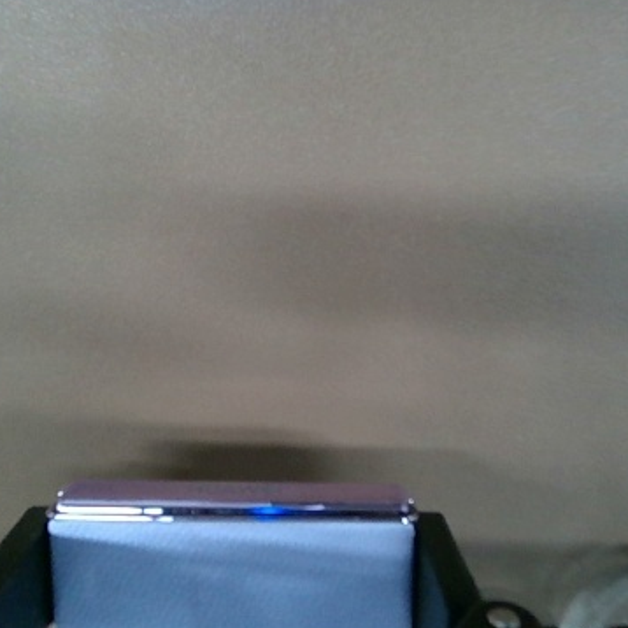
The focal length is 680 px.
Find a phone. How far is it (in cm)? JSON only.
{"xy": [206, 593], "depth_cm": 13.8}
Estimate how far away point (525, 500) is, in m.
0.17
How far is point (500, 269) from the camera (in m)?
0.16
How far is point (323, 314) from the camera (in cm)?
16.5
